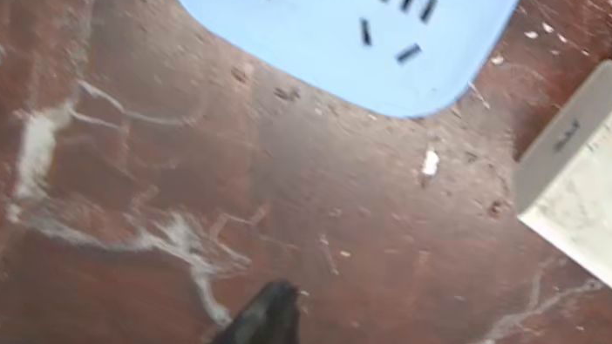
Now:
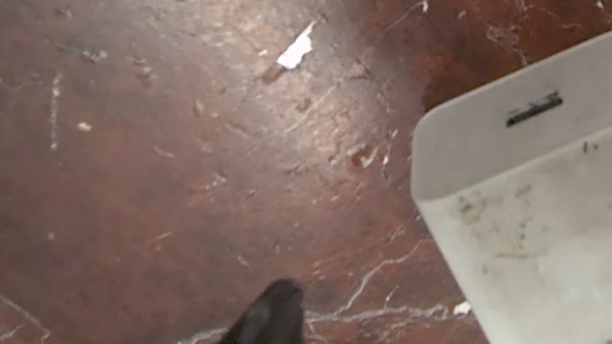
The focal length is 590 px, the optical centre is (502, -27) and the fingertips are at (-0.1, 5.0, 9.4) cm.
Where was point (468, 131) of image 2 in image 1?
[537, 165]
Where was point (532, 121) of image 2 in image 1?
[568, 143]
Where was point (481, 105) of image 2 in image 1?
[542, 146]
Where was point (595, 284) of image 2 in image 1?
out of view
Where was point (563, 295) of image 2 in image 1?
out of view
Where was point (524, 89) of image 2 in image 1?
[560, 126]
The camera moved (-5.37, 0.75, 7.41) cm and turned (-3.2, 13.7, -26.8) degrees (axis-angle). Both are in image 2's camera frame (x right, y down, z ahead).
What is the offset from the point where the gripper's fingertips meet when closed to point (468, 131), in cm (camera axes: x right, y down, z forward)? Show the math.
Same point in image 1: (537, 165)
Lens distortion: small
With the camera's turn undone = (537, 165) rotated by (3.2, -13.7, 26.8) degrees = (315, 98)
Parallax in x = 315 − 468 = -153 px
Pixels from centre = 315 − 502 = -187 px
Depth = (focal length × move right − pixels from centre × move ahead) ÷ parallax = (590 × (-5.37) − (-187) × 7.41) ÷ (-153) = (-3168.3 − (-1385.67)) ÷ (-153) = -1782.63 ÷ (-153) = 11.7 cm
Right of the camera ≈ -0.7 cm
Down from the camera ≈ 2.9 cm
Offset = (right, down, depth) − fingertips = (-0.7, 2.9, 11.7) − (-0.1, 5.0, 9.4) = (-0.6, -2.1, 2.3) cm
If I closed now, would that point be between the fingertips? no
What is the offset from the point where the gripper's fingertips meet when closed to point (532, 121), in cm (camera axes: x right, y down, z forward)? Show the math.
Same point in image 1: (568, 143)
Lens distortion: small
With the camera's turn undone = (568, 143) rotated by (3.2, -13.7, 26.8) degrees = (355, 90)
Parallax in x = 355 − 532 = -177 px
Pixels from centre = 355 − 502 = -147 px
Depth = (focal length × move right − pixels from centre × move ahead) ÷ parallax = (590 × (-5.37) − (-147) × 7.41) ÷ (-177) = (-3168.3 − (-1089.27)) ÷ (-177) = -2079.03 ÷ (-177) = 11.7 cm
Right of the camera ≈ 0.6 cm
Down from the camera ≈ 2.8 cm
Offset = (right, down, depth) − fingertips = (0.6, 2.8, 11.7) − (-0.1, 5.0, 9.4) = (0.7, -2.2, 2.3) cm
If I closed now, would that point be between the fingertips? no
